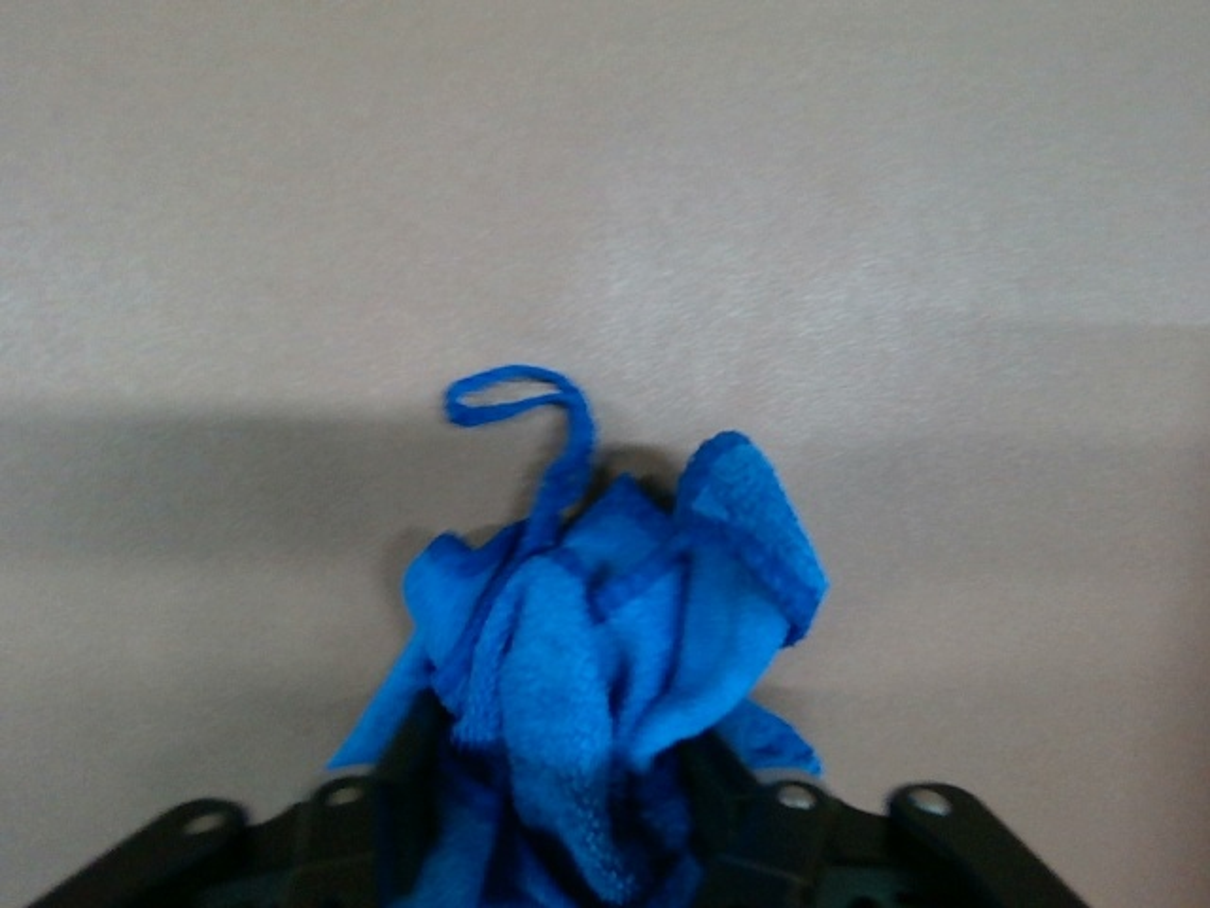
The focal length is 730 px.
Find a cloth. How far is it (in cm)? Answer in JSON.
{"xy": [581, 644], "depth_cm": 12.1}
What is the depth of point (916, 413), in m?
0.155
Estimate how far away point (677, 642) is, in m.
0.124
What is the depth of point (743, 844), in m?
0.095
